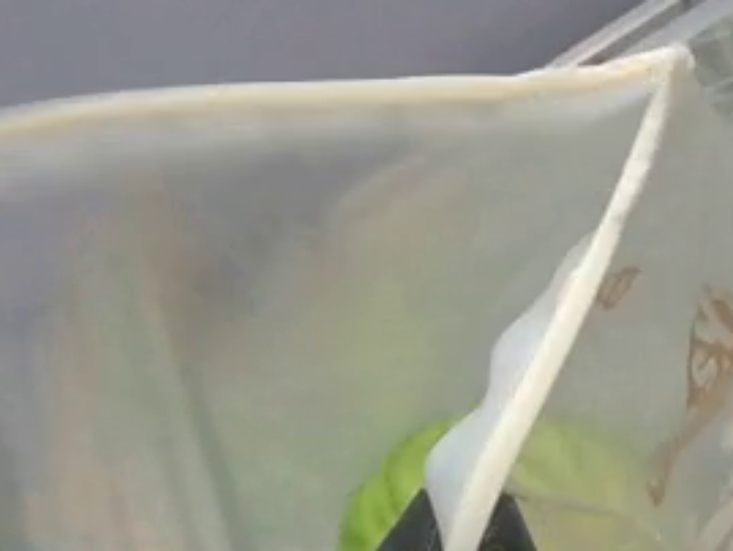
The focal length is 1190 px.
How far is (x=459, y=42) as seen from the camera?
0.539 meters

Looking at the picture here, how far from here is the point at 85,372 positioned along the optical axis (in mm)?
158

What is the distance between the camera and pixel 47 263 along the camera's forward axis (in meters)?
0.152

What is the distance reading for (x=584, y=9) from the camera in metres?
0.541

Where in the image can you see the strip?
[156, 118]
